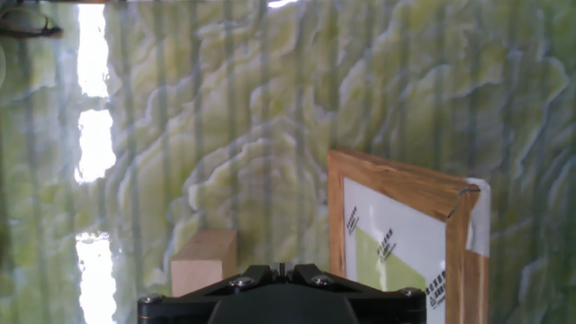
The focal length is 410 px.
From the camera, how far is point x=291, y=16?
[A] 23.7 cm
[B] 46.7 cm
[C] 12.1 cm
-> [B] 46.7 cm
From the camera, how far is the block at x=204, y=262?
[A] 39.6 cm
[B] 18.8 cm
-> [A] 39.6 cm
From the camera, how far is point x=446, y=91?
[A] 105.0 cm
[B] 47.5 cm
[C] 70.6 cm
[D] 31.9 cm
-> [B] 47.5 cm
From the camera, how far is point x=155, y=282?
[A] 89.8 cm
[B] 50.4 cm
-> [B] 50.4 cm
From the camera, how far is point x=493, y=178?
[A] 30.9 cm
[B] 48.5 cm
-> [B] 48.5 cm
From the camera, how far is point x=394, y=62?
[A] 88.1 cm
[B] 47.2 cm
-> [B] 47.2 cm
